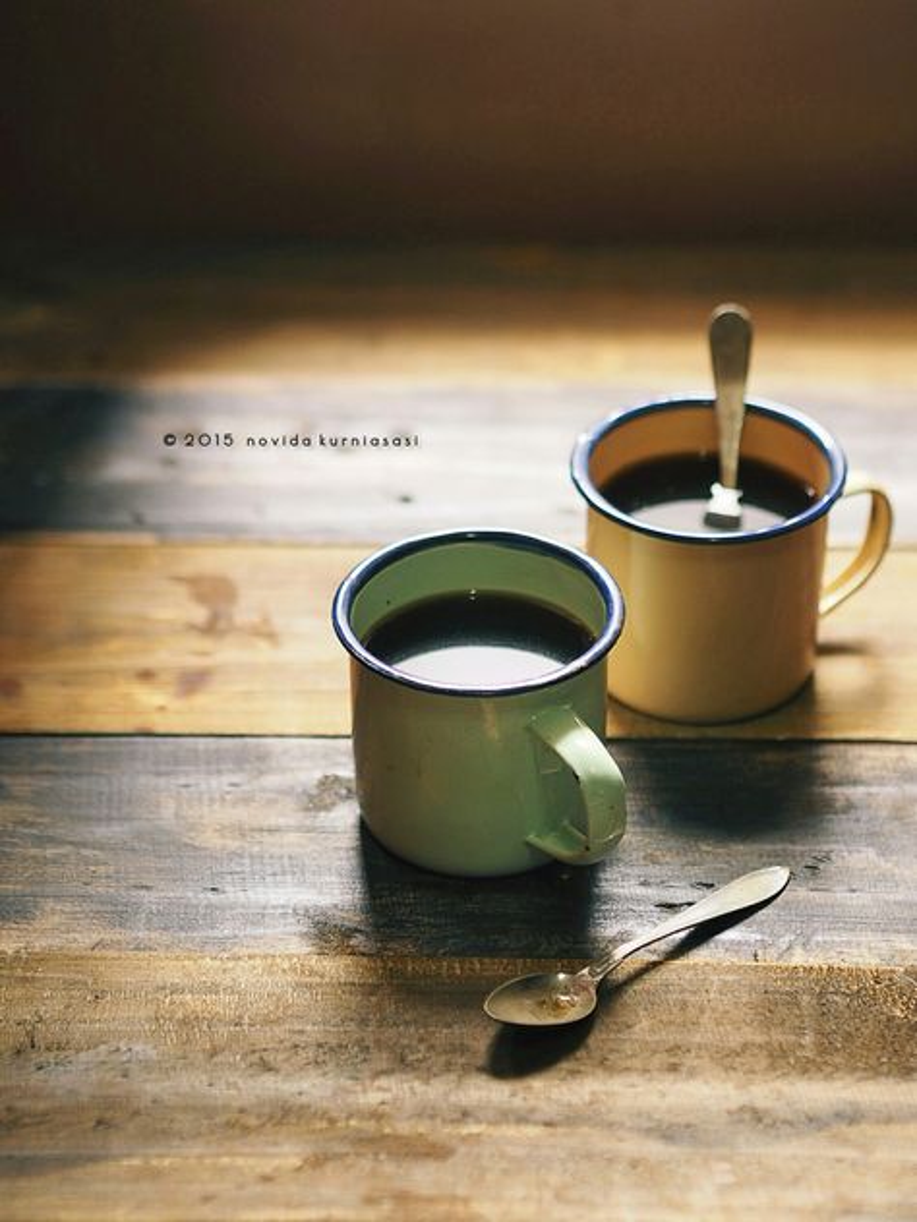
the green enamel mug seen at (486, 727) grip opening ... 9 cm
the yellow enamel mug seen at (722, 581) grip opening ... 8 cm
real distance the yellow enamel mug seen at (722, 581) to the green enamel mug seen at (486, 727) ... 10 cm
